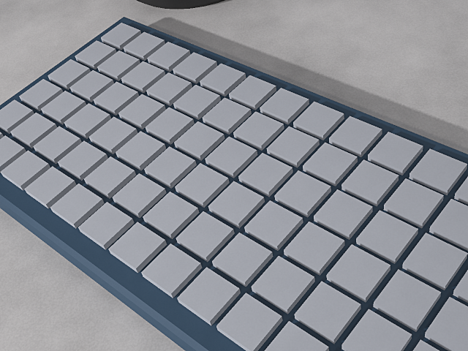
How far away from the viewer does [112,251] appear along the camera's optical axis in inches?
9.37

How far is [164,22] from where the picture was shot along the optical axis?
0.372m

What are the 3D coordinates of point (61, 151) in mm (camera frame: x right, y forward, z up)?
(-79, 282, 11)

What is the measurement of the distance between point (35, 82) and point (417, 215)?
0.210m

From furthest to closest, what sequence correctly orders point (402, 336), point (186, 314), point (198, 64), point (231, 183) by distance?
point (198, 64) → point (231, 183) → point (186, 314) → point (402, 336)

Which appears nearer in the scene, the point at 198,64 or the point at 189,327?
the point at 189,327

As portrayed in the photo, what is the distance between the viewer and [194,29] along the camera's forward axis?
0.362 metres

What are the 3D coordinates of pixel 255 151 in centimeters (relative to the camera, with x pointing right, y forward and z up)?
(0.9, 26.3, 1.0)

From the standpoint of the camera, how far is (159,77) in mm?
311

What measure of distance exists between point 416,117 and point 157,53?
0.135 meters

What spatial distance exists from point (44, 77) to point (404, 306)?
0.223 meters

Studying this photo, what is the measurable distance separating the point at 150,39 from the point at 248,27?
0.060m

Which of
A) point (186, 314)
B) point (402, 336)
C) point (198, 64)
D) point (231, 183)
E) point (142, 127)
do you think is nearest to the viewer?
point (402, 336)

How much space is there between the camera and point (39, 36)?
38.3 centimetres

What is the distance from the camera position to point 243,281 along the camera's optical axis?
0.220 metres

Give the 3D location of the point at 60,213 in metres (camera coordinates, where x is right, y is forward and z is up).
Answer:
(-0.072, 0.256, -0.016)

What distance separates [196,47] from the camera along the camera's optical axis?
32.6 centimetres

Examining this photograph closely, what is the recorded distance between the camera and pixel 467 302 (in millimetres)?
204

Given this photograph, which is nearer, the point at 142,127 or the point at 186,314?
the point at 186,314

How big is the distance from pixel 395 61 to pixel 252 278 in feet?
0.503

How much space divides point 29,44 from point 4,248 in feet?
0.520

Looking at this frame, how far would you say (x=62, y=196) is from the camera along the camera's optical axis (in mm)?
266
